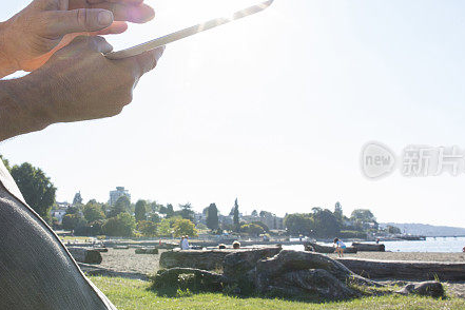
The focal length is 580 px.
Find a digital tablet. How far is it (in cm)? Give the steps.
Location: (187, 32)
Edge pixels: (107, 57), (273, 0)
Apparent size = √((273 - 107)² + (57 - 0)²) = 176 px
Physical size ≈ 20.0 cm
Distance = focal length × physical size / apparent size = 580 × 20.0 / 176 = 65.9 cm
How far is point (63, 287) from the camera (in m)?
0.567
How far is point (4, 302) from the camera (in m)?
0.549
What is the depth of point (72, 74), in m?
0.622
